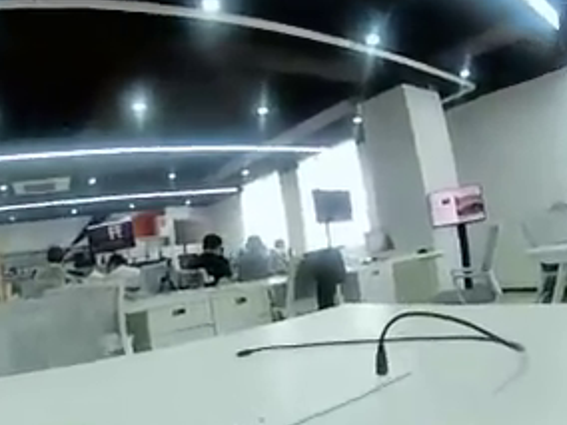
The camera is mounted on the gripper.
**Is the port plate at (274, 412) nearer the camera than the spot at pixel (526, 292) is?**
Yes.

**From the camera, how far is the plug at (382, 358)?**
~0.55 metres.

**Work out whether the spot at pixel (96, 116) or the spot at pixel (156, 342) is the more distant one.**
The spot at pixel (96, 116).

**Which one is less deep in the scene, the spot at pixel (440, 118) or the spot at pixel (14, 342)?**
The spot at pixel (14, 342).

**Can you tell how far the spot at pixel (456, 50) is from the camera?**
~4.01 metres.

**What's the camera depth reading for the spot at pixel (154, 286)?**
~3.26 metres.

